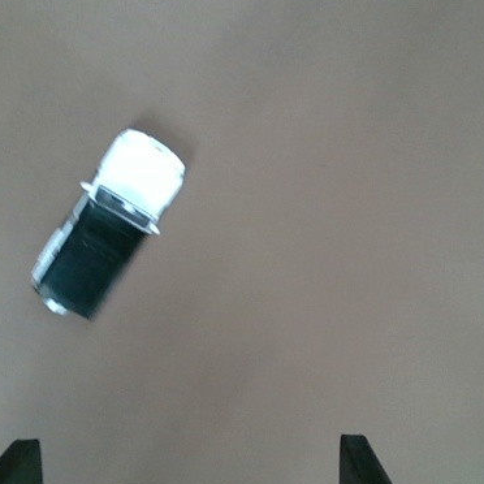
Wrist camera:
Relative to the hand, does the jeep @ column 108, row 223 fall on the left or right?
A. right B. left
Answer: B.
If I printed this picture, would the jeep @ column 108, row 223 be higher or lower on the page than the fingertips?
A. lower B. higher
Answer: B.
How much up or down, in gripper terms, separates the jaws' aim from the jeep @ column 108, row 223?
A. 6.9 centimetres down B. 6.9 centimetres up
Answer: B.
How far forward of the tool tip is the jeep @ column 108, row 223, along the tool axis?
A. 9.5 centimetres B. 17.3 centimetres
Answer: B.
